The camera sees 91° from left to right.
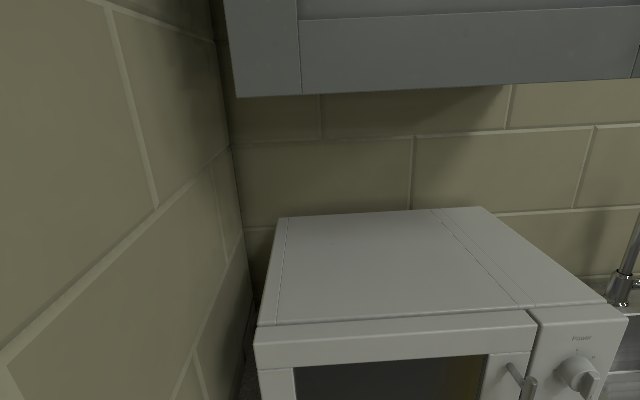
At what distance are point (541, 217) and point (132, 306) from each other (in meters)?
0.873

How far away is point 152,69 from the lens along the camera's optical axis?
0.357 meters

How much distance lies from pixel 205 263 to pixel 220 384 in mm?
212

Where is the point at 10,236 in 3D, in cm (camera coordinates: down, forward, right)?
(2.1, 17.9, -17.5)

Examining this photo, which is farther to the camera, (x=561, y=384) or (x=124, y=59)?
(x=561, y=384)

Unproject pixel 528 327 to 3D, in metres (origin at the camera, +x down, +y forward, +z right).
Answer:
(0.154, 0.382, 0.252)

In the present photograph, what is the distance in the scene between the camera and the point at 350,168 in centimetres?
71.5

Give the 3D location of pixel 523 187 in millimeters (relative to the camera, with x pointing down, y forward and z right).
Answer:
(-30, 750, 482)

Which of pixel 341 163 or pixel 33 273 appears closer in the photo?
pixel 33 273

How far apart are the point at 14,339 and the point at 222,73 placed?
560 millimetres

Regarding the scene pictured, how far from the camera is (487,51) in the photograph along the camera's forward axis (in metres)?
0.328

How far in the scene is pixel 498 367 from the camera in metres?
0.404

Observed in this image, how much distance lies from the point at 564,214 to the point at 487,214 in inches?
10.81

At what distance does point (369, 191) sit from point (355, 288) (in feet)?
1.056

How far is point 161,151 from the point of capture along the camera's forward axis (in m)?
0.368

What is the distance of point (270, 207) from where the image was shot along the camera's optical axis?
74.2cm

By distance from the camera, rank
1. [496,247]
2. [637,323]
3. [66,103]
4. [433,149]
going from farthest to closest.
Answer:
[637,323] → [433,149] → [496,247] → [66,103]

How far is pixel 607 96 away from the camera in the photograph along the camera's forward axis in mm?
680

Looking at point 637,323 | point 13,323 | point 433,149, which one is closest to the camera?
point 13,323

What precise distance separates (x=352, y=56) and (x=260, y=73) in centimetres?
9.6

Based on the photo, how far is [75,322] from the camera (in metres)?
0.223

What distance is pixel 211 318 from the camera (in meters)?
0.505

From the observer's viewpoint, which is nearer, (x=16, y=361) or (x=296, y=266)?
(x=16, y=361)
